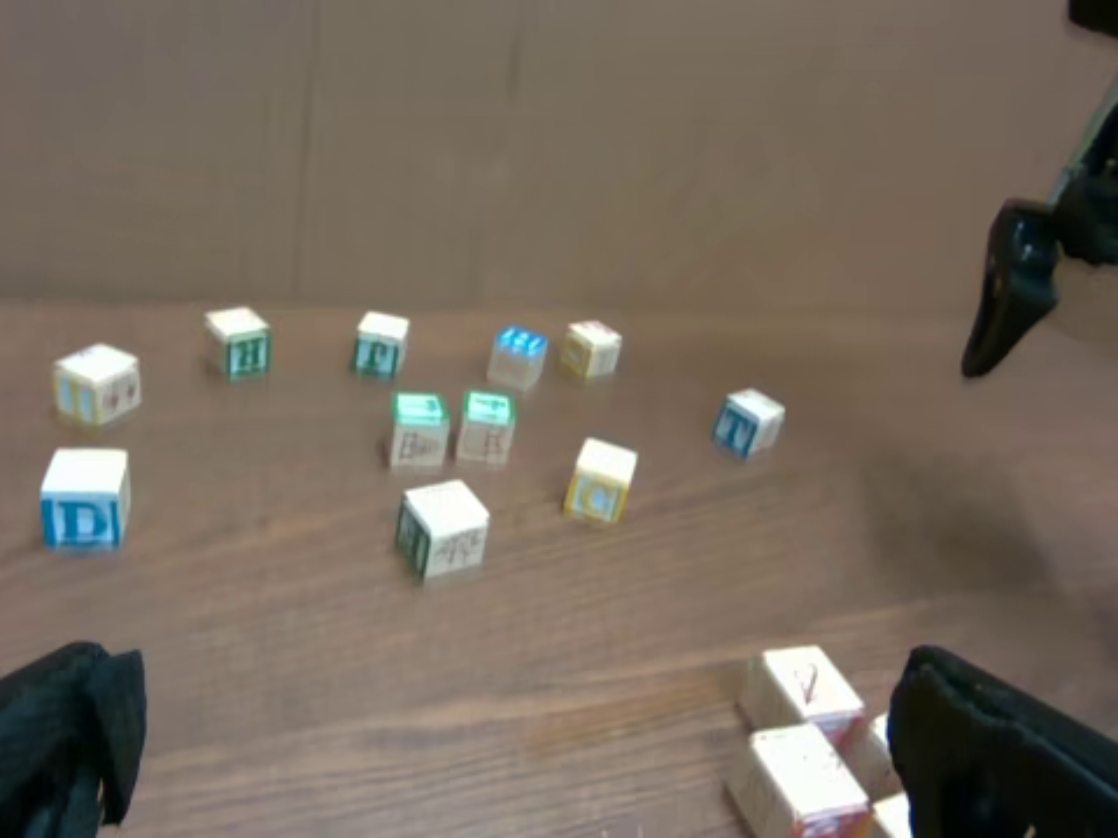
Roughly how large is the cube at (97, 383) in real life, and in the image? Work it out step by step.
Actual size ~ 4.3 cm
Endpoints: (97, 345), (97, 424)
Size in the image = 424 - 345 = 79 px
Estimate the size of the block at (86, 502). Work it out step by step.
Actual size ~ 4.2 cm
Endpoints: (86, 450), (86, 548)
Size in the image = 548 - 450 = 98 px
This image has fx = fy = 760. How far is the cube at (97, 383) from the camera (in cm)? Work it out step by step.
Distance from the camera = focal length * actual size / size in the image = 760 * 4.3 / 79 = 41.4 cm
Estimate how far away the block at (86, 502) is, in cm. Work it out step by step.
Distance from the camera = focal length * actual size / size in the image = 760 * 4.2 / 98 = 32.6 cm
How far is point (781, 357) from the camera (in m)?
0.662
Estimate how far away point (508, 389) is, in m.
0.519
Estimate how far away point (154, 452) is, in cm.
39.0
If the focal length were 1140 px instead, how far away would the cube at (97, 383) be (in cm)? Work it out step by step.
Distance from the camera = focal length * actual size / size in the image = 1140 * 4.3 / 79 = 62.1 cm
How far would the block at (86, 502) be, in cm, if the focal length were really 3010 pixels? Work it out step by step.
Distance from the camera = focal length * actual size / size in the image = 3010 * 4.2 / 98 = 129.0 cm
